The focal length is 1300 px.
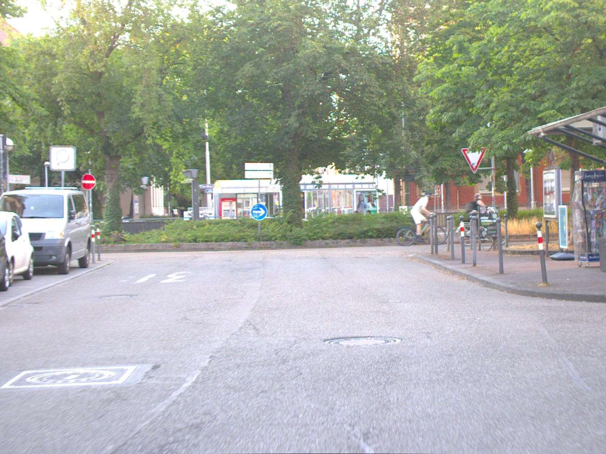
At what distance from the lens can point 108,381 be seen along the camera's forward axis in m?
11.1

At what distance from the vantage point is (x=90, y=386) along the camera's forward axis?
1089 centimetres

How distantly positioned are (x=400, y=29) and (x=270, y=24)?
4.63 meters

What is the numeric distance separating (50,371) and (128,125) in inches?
1410

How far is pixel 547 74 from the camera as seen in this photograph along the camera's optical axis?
102 ft

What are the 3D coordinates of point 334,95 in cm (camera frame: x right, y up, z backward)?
(111, 460, -4543)

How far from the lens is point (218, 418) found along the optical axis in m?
9.14

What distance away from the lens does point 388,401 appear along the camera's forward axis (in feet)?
31.7

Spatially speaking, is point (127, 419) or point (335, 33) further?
point (335, 33)

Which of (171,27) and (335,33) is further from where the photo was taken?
(171,27)

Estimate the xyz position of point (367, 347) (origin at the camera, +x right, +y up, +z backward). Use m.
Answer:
(0.66, -1.21, -13.13)

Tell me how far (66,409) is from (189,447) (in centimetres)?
189

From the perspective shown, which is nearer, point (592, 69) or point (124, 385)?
point (124, 385)

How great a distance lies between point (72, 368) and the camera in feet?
39.6

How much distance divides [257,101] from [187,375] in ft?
131

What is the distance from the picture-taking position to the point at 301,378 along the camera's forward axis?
35.3 feet

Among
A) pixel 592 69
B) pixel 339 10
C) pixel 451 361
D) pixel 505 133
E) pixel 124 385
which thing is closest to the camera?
pixel 124 385

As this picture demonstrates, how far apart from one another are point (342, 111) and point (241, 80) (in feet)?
14.8

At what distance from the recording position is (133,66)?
48366mm

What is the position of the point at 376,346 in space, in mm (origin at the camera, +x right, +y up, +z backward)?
(752, -1208, -13216)

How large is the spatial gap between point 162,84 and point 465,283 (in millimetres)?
24474

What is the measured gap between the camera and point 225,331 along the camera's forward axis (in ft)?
49.2

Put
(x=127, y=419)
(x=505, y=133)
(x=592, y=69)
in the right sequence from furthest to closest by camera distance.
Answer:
(x=592, y=69) > (x=505, y=133) > (x=127, y=419)
